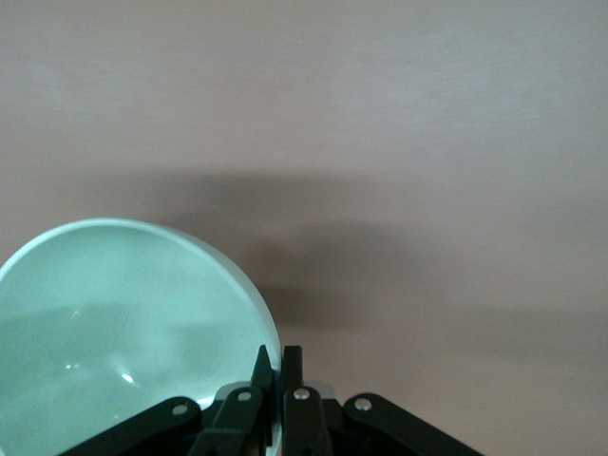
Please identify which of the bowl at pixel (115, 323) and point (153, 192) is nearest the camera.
bowl at pixel (115, 323)

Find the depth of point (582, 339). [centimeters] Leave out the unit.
23.5

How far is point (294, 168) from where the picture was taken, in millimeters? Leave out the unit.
236

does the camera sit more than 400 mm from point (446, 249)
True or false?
false

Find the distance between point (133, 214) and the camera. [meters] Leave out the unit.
0.259

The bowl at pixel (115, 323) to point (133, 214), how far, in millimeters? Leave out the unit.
105

